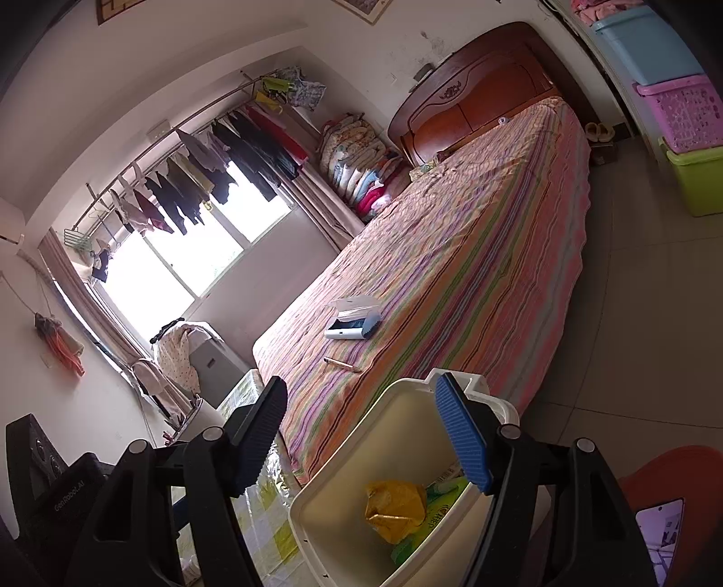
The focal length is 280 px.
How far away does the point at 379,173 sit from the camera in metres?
2.362

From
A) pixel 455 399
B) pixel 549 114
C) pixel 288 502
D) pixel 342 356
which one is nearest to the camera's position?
pixel 455 399

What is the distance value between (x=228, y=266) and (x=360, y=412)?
8.921ft

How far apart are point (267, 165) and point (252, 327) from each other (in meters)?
1.627

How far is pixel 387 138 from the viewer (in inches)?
94.87

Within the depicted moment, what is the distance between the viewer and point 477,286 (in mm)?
467

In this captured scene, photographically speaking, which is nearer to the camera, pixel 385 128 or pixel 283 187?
pixel 385 128

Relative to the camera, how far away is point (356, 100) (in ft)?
7.150

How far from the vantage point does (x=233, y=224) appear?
106.32 inches

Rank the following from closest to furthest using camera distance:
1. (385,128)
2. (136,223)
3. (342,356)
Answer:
(342,356), (136,223), (385,128)

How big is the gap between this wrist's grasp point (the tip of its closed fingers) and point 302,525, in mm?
227

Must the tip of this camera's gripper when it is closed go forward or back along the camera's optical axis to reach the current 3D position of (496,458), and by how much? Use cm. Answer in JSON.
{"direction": "back", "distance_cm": 6.3}

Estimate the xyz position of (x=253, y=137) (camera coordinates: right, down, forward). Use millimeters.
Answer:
(-1027, -1621, 2141)

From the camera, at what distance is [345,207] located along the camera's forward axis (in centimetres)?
279.4

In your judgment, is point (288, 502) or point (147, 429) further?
point (147, 429)

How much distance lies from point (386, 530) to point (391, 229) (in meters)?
1.076

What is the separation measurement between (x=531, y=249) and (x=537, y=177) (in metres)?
0.261

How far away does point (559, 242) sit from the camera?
0.595m

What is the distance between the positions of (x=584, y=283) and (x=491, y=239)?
0.508m

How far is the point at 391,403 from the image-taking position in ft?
1.008

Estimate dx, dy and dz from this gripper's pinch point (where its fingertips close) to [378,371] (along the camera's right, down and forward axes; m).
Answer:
(0.023, 0.055, 0.259)

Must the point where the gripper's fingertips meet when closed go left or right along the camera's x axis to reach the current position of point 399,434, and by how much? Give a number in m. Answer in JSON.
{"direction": "right", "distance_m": 0.043}

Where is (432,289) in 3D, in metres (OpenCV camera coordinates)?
(0.118, -0.029, 0.452)

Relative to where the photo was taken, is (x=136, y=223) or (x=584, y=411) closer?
(x=584, y=411)

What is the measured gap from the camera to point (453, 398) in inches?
3.77

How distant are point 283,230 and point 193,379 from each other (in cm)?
179.9

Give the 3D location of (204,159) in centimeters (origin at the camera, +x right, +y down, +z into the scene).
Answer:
(-128.5, -121.2, 177.9)
